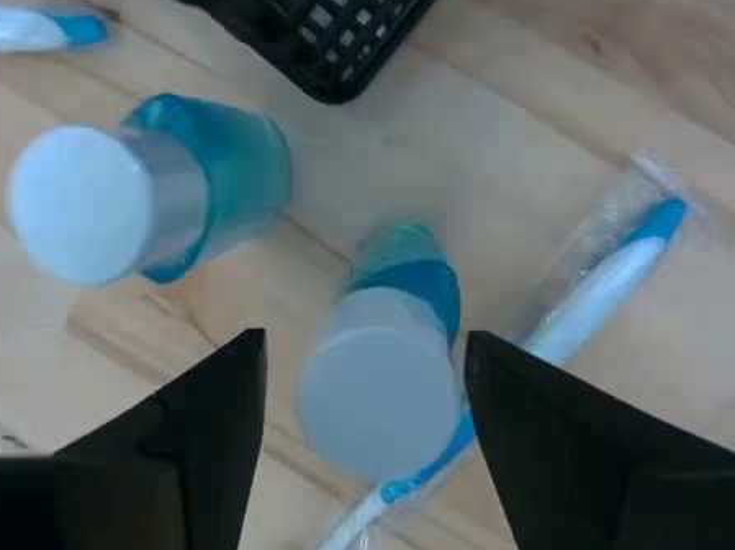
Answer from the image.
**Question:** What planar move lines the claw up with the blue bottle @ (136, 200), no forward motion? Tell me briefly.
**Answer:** Roughly 3.4 centimetres left and 3.8 centimetres up.

